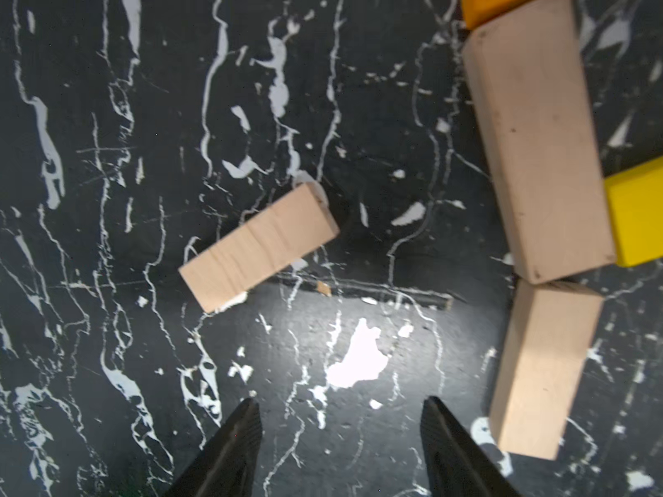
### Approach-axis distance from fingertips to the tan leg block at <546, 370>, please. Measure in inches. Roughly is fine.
1 in.

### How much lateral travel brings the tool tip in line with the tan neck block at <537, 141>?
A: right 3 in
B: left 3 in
A

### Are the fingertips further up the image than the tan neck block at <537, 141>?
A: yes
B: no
B

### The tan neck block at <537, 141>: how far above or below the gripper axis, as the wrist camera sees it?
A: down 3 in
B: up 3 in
B

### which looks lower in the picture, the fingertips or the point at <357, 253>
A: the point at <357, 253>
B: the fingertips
B

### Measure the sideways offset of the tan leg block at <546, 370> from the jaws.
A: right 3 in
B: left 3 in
A

